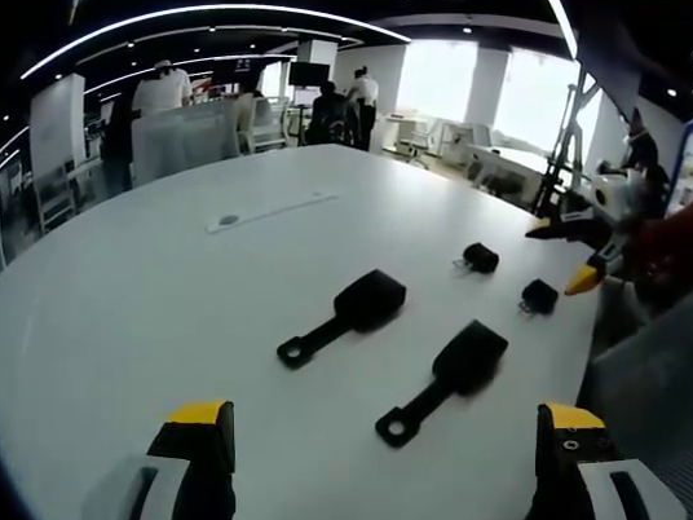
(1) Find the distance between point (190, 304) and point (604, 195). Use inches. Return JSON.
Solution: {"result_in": 21.5}
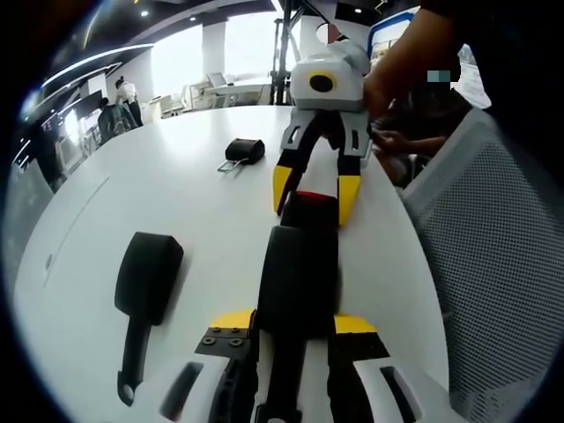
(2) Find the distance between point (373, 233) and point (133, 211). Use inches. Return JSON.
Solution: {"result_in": 11.4}
